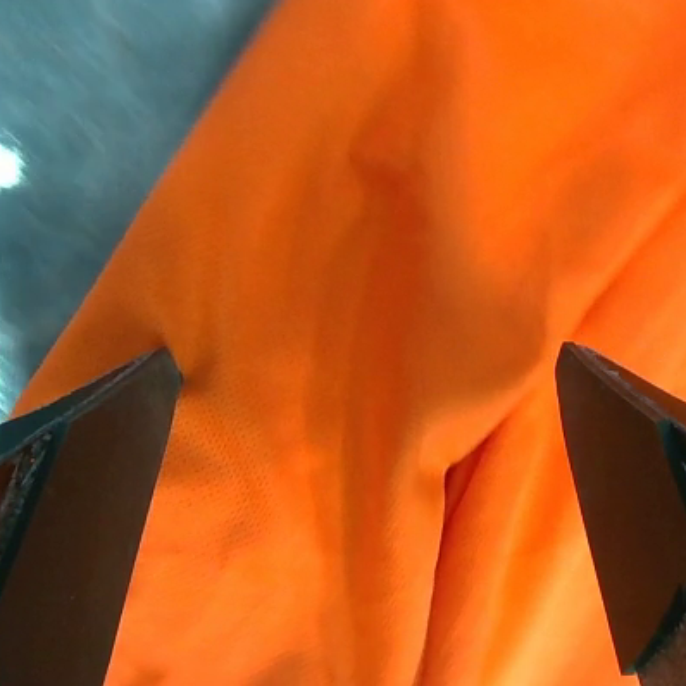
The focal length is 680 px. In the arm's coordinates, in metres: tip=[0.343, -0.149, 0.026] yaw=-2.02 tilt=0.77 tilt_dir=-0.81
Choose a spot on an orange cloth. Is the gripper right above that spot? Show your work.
Orange cloth: at (592, 106)
Spot straight below the gripper: (352, 357)
Error right in the image ≈ 0.061 m
Error up in the image ≈ 0.058 m
Image right, in the arm's axes = (cos(yaw), sin(yaw)) = (cos(-2.02), sin(-2.02)) = (-0.434, -0.901)
Image up, in the arm's axes = (-sin(yaw), cos(yaw)) = (0.901, -0.434)
Move = error right · image right + error up · image up = 0.061 · (-0.434, -0.901) + 0.058 · (0.901, -0.434) = (0.026, -0.080) m
Goal = tip + move = (0.343, -0.149) + (0.026, -0.080) = (0.369, -0.229) m
Length of the move = √(0.026² + (-0.080)²) = 0.084 m
Lined up (within 0.02 m)? 0.084 ≥ 0.02, so no
